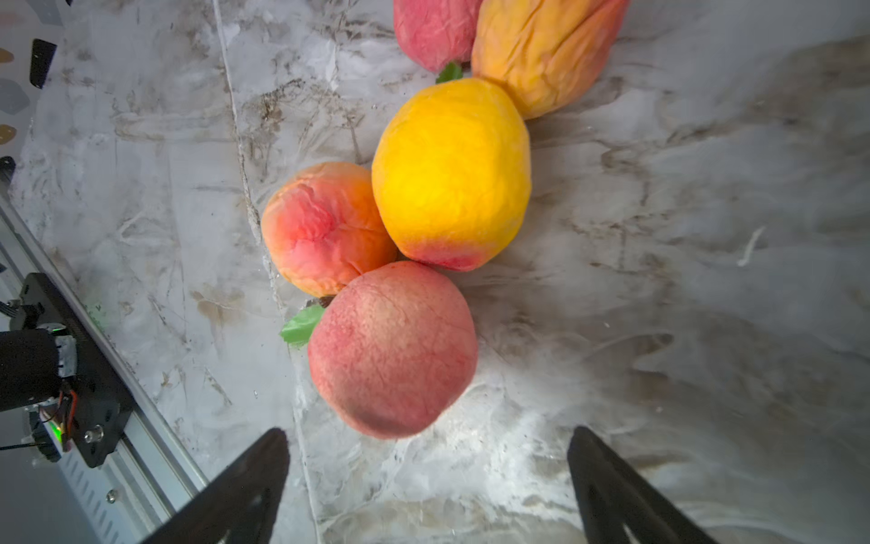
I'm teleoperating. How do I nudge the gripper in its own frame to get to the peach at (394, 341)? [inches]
left 0.5 inches, up 0.7 inches, forward 0.9 inches

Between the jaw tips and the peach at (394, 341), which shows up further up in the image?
the peach at (394, 341)

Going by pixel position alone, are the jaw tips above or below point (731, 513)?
above

